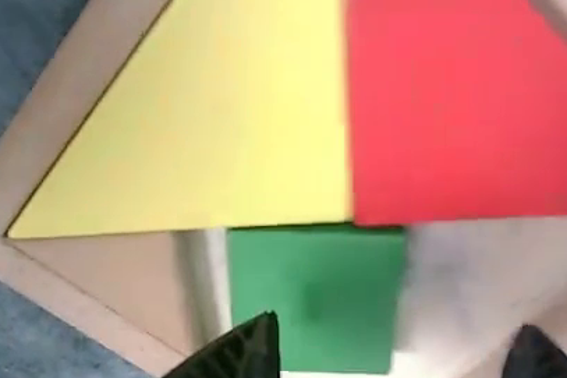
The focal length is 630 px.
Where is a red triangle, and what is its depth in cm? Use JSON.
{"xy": [481, 117], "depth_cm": 11.3}
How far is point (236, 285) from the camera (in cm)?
13.0
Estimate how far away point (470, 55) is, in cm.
10.8
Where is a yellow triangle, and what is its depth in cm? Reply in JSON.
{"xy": [218, 129], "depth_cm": 11.5}
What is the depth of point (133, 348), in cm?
13.9
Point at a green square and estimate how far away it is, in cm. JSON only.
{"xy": [329, 279], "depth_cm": 12.9}
